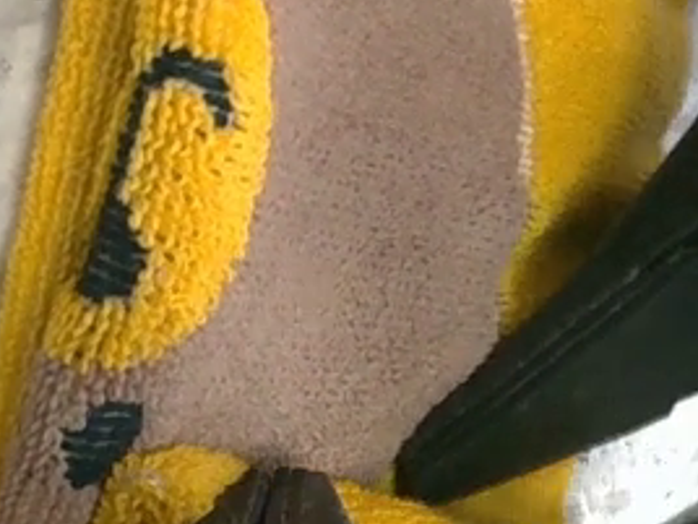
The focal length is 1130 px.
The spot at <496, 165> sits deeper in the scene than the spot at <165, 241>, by 49 mm.
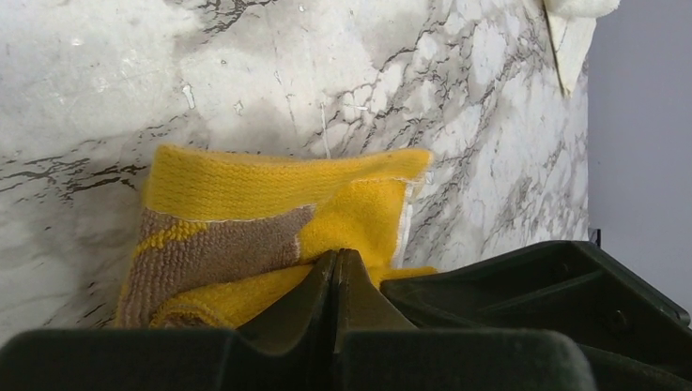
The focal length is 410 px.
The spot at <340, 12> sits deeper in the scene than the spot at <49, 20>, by 74 mm.
